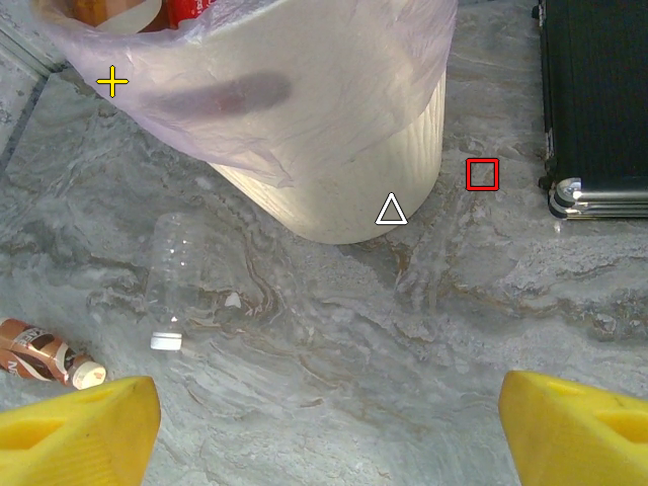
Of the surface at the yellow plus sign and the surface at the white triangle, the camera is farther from the surface at the white triangle.
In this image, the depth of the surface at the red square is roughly 42 cm.
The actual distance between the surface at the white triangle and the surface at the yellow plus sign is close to 26 cm.
